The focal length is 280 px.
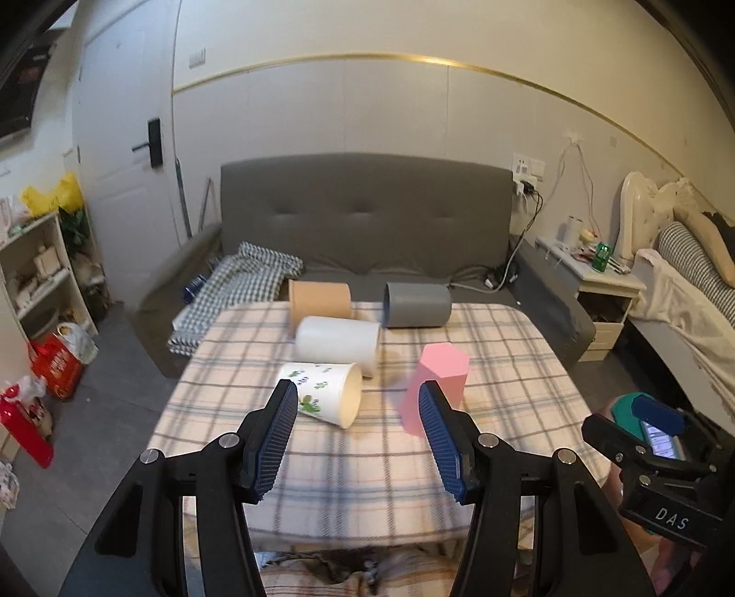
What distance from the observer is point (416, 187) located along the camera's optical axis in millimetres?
930

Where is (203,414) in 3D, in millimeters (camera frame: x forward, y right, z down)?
(300, -192, 125)

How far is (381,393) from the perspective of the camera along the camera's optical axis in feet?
1.13

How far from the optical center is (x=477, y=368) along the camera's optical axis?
0.38 m

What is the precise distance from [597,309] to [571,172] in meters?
0.64

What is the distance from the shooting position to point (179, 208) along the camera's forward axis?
3.657 ft

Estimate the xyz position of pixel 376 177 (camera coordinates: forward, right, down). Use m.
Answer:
(0.929, 0.071, -0.488)

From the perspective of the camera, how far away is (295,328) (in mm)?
395

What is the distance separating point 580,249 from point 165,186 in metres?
1.97

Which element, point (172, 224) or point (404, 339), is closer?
point (404, 339)

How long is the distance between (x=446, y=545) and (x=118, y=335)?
1783mm

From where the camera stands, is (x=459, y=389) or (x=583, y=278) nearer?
(x=459, y=389)

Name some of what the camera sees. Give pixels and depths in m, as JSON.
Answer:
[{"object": "plaid-clothed table", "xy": [506, 404], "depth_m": 0.320}, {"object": "white cylindrical cup", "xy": [338, 344], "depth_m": 0.333}]

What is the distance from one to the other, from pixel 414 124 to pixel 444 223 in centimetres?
41.4

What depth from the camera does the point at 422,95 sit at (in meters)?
0.82

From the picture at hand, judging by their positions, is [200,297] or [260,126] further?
[260,126]

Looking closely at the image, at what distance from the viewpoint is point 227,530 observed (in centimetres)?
4.2

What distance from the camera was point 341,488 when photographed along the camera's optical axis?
0.781 ft
